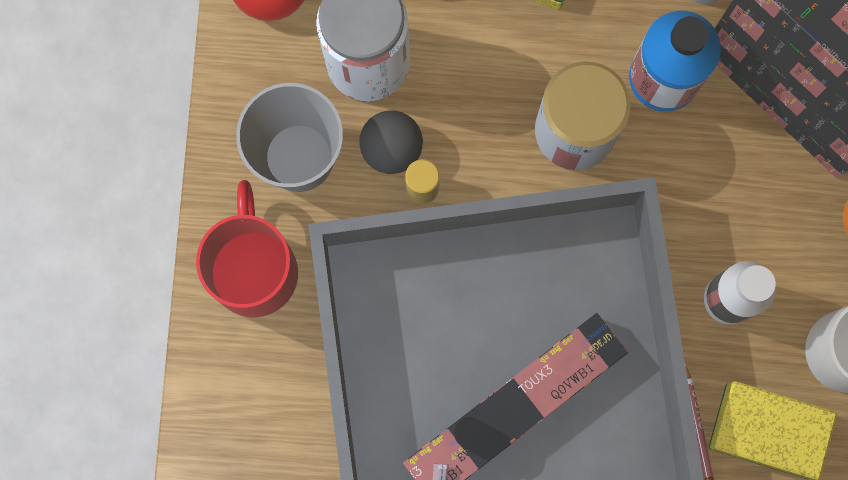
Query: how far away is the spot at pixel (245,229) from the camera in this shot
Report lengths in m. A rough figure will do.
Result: around 1.4 meters
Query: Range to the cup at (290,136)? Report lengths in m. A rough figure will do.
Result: around 1.4 meters
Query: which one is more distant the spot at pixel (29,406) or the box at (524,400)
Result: the spot at pixel (29,406)
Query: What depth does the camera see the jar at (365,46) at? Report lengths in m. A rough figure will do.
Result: around 1.3 meters
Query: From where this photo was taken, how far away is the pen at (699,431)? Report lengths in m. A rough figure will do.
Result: around 1.4 meters
